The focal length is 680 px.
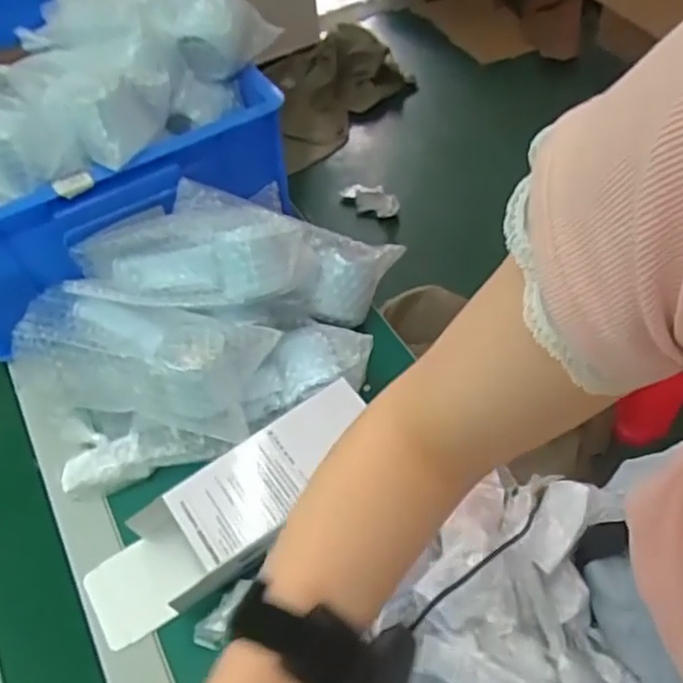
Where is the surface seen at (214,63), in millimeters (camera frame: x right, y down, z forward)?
(-117, -256, 623)

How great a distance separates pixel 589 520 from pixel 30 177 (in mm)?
505

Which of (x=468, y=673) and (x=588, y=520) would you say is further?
(x=588, y=520)

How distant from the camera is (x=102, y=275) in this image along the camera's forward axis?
23.35 inches

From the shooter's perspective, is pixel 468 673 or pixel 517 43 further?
pixel 517 43

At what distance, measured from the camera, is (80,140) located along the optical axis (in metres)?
0.558

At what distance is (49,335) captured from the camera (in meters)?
0.543

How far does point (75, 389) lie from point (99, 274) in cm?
10.6

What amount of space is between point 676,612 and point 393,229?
5.463ft

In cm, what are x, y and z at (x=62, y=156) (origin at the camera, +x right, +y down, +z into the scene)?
(-23.1, -15.3, 55.8)

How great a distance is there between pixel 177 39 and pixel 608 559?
0.551 metres

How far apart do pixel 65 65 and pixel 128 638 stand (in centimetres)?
48.4

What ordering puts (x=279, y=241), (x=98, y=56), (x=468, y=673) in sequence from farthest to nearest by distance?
(x=98, y=56)
(x=279, y=241)
(x=468, y=673)

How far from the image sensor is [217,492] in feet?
1.567

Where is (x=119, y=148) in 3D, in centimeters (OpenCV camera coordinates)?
(-18.3, -15.9, 55.5)

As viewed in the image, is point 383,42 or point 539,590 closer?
point 539,590

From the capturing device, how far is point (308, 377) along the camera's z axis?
1.803ft

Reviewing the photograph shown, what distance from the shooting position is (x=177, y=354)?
513 millimetres

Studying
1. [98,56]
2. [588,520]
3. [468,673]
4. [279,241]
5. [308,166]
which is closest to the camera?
[468,673]

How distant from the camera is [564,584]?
456 mm

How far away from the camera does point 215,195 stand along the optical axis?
595mm

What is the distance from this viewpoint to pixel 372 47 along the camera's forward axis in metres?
2.176
